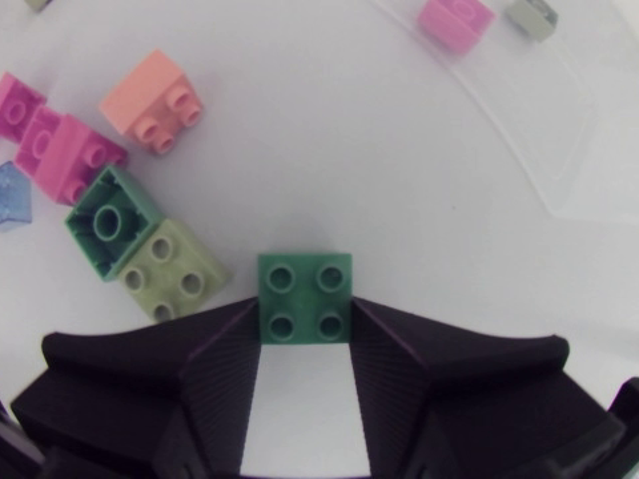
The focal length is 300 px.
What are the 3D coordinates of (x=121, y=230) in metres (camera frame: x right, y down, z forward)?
(-0.072, -0.002, 0.093)

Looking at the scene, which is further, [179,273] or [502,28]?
[502,28]

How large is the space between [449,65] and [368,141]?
0.225 feet

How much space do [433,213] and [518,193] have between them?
0.184 ft

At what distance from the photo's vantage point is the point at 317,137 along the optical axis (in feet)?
0.399

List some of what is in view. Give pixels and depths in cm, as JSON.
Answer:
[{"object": "dark green four-stud brick", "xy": [305, 297], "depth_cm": 9.9}, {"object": "lime brick", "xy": [172, 273], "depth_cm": 9.5}]

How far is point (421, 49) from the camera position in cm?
12.8

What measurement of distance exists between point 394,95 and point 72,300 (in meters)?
0.182

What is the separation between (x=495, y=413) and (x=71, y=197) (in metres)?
0.137

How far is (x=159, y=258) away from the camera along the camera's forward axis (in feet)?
0.305

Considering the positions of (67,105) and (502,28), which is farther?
(502,28)

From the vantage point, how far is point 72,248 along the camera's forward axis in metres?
0.108

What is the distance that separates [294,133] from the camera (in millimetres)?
121

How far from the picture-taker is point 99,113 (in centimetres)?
11.0

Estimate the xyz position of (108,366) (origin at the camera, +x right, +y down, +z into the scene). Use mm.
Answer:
(-32, 20, 35)

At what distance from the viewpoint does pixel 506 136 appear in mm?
133

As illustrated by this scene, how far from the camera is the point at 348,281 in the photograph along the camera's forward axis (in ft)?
0.328

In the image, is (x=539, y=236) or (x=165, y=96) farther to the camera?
(x=539, y=236)
